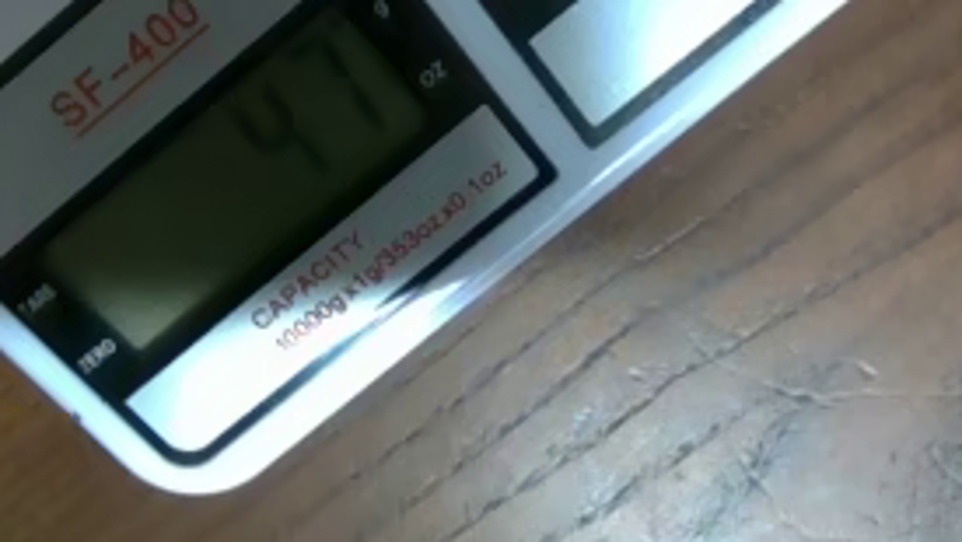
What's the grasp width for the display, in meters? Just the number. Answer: 0.021
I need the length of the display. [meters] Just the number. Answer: 0.051
